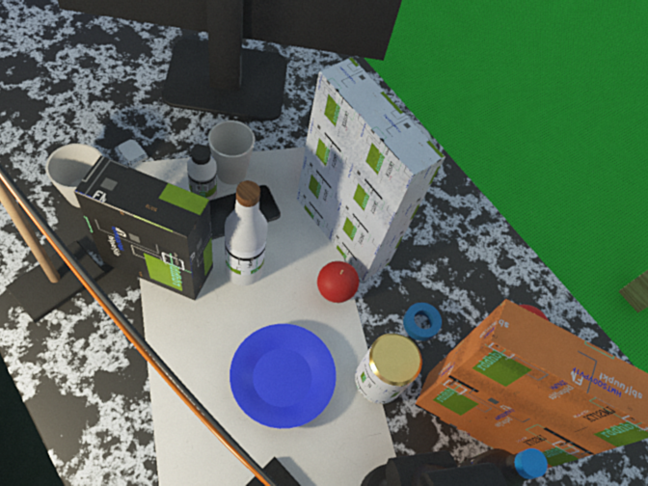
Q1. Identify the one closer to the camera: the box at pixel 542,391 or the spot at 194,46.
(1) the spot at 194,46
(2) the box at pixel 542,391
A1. 2

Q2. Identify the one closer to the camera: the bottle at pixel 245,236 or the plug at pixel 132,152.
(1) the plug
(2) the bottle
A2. 2

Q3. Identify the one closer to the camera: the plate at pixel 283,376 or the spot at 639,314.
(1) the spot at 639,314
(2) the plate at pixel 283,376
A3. 2

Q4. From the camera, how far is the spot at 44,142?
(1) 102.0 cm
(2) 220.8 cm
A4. 1

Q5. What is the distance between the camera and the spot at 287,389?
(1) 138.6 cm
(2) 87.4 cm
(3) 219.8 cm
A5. 2

